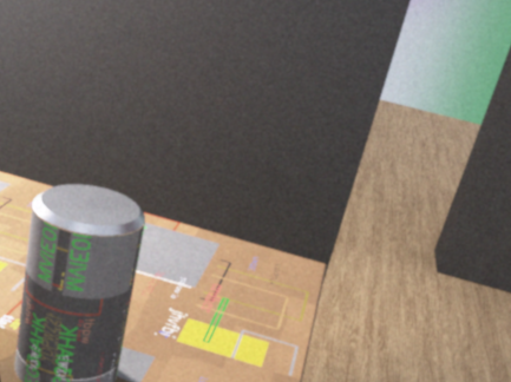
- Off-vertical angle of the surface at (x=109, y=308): 0°
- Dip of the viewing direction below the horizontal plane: 19°
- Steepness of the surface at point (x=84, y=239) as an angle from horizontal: 89°
